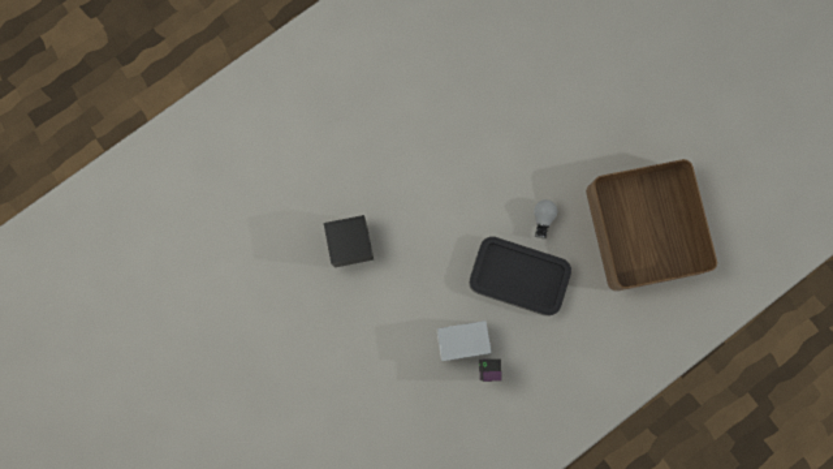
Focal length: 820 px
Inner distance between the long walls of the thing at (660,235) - 10.6cm
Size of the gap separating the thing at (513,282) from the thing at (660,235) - 3.8cm
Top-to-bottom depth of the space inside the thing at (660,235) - 3.9cm
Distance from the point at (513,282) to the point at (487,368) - 10.7cm
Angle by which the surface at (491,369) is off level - 0°
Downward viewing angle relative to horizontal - 82°
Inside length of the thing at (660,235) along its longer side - 12.0cm
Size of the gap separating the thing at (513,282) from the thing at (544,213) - 1.4cm
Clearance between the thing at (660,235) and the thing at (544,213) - 3.8cm
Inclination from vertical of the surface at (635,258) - 90°
